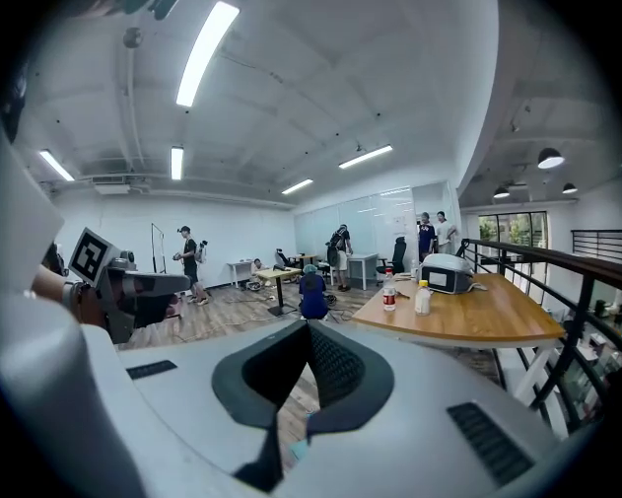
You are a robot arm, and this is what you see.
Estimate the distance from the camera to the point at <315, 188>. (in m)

5.13 m

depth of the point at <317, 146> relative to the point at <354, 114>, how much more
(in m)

1.12 m

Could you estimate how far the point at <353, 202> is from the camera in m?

4.25 m

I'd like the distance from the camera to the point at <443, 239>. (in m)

2.80 m

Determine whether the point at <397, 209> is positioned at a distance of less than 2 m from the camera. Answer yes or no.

no

